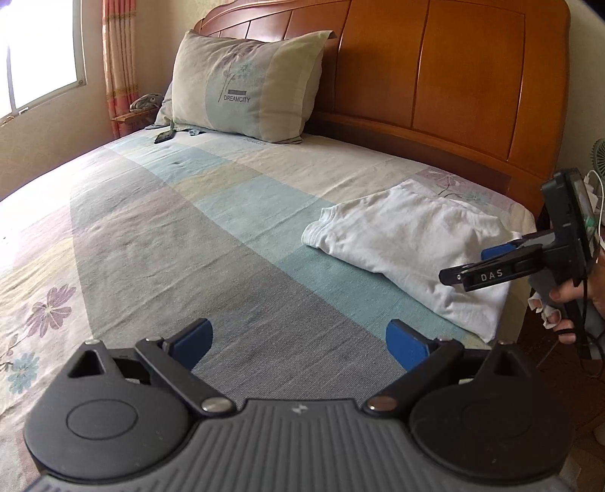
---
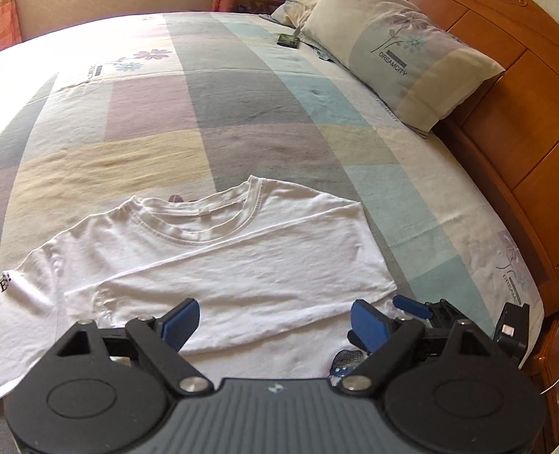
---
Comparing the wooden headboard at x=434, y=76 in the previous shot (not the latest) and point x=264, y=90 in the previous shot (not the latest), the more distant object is point x=264, y=90 in the previous shot (not the latest).
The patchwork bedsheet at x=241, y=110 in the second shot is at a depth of 51.6 centimetres.
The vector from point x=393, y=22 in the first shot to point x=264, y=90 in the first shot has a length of 40.9 centimetres.
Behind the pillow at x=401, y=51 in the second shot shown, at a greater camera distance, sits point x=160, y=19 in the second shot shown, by 25.2 centimetres.
